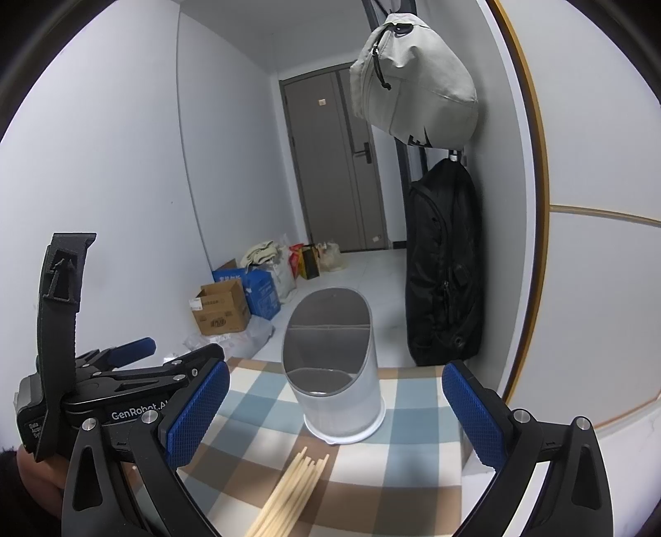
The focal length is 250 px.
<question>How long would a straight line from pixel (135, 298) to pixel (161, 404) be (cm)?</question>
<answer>roughly 110 centimetres</answer>
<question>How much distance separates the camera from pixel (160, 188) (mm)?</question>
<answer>That's 986 millimetres.</answer>
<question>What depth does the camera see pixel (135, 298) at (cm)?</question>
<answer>Somewhere near 86 centimetres.</answer>
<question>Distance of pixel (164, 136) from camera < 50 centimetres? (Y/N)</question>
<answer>N</answer>
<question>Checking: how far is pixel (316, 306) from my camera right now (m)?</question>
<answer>I'd say 0.33 metres.</answer>
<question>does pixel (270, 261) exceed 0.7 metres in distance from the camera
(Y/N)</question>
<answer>Y</answer>
